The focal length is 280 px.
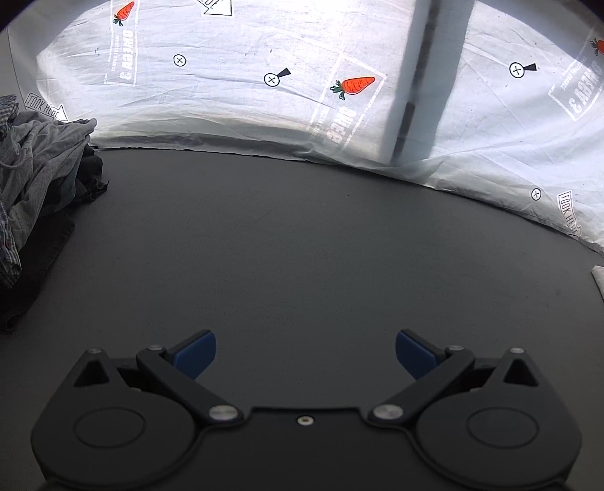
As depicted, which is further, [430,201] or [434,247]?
[430,201]

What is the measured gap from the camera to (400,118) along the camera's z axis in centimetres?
40.2

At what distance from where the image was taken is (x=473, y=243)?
0.394m

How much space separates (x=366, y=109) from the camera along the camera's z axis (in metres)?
0.414

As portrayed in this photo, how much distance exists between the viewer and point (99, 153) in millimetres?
503

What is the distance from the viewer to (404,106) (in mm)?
385

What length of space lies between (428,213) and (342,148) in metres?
0.195

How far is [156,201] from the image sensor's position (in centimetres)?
39.6

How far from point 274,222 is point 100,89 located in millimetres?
543

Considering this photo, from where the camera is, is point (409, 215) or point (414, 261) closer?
point (414, 261)

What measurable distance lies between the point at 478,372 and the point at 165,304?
0.996 feet

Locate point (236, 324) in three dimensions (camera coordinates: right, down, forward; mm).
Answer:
(-75, 64, 282)

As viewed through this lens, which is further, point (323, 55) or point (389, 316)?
point (323, 55)

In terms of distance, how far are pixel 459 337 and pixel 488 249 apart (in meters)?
0.186

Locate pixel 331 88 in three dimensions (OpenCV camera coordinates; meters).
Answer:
(0.039, -0.288, 0.402)

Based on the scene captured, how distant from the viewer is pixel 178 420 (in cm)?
5.0

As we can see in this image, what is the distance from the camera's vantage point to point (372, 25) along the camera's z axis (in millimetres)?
294
